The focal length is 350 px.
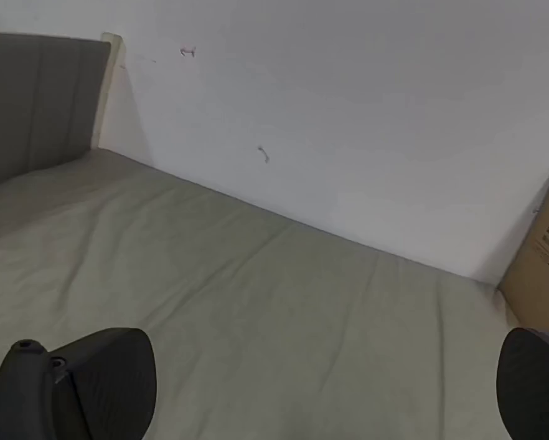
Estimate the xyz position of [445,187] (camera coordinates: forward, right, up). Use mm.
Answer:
(1006, 527, 91)

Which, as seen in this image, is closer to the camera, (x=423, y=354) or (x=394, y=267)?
(x=423, y=354)

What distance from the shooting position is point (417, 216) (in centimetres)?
105.8

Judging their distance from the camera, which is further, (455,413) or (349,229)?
(349,229)

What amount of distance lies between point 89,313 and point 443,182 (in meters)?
0.984

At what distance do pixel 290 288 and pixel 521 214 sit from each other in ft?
2.713

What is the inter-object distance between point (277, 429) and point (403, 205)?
803mm

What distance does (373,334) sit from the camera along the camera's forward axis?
27.15 inches

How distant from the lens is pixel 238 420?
0.440 m

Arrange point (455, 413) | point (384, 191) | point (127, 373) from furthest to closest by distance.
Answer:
point (384, 191)
point (455, 413)
point (127, 373)

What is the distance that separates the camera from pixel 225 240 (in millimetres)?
874

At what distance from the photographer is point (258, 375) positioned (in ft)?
1.718

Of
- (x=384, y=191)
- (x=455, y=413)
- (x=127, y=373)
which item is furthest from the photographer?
(x=384, y=191)

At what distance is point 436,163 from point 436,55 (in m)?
0.327

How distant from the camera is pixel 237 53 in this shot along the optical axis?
3.205 feet

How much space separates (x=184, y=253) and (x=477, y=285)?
0.928m

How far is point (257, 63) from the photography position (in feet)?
3.205

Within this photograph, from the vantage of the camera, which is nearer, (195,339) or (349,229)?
(195,339)

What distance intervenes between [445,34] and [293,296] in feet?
2.706

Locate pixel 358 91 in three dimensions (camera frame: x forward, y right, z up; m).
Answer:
(0.950, 0.237, 0.369)

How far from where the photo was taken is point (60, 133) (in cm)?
92.4

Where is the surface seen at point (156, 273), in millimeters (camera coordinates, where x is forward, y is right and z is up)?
(675, -232, -107)

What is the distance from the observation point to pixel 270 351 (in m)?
0.579
